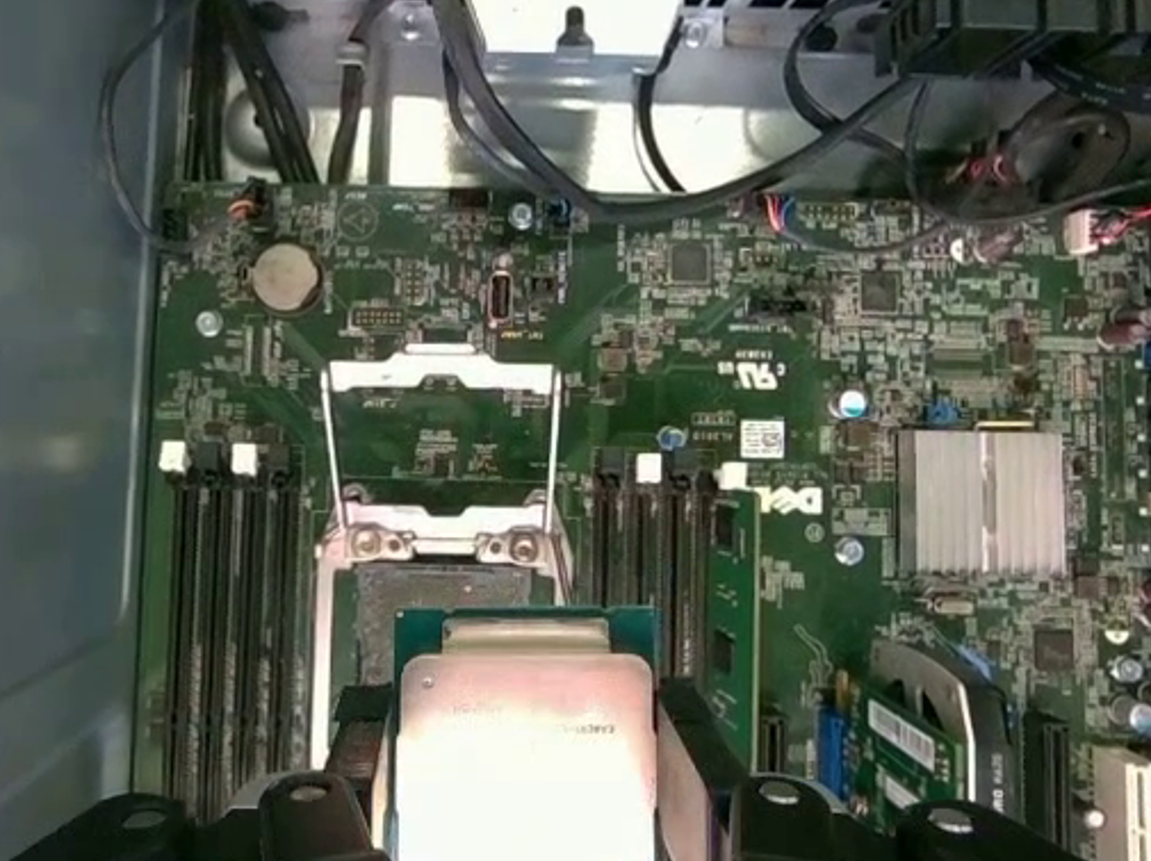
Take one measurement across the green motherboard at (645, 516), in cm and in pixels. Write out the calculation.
Real size ≈ 29.9 cm
Edges: (148, 495), (1145, 539)
Size in pixels = √((1145 - 148)² + (539 - 495)²) = 998 px
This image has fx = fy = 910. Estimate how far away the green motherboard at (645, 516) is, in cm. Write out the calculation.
Distance = focal length · real size / size in pixels = 910 · 29.9 / 998 = 27.3 cm
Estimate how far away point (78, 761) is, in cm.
23.7
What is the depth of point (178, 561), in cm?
26.5
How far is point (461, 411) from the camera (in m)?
0.273
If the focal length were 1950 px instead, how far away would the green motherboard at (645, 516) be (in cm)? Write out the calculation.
Distance = focal length · real size / size in pixels = 1950 · 29.9 / 998 = 58.4 cm
